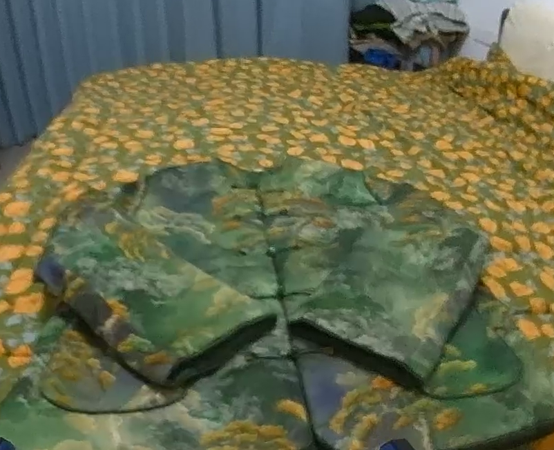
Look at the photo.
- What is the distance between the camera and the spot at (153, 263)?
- Estimated at 0.47 m.
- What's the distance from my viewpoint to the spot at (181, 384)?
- It's 0.33 m away.
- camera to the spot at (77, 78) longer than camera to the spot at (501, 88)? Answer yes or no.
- yes
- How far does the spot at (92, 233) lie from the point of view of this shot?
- That's 0.49 m.
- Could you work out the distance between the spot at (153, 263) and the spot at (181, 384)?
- approx 0.18 m
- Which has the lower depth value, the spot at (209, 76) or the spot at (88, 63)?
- The spot at (209, 76), by the look of it.
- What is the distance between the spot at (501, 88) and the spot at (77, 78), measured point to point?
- ~2.24 m
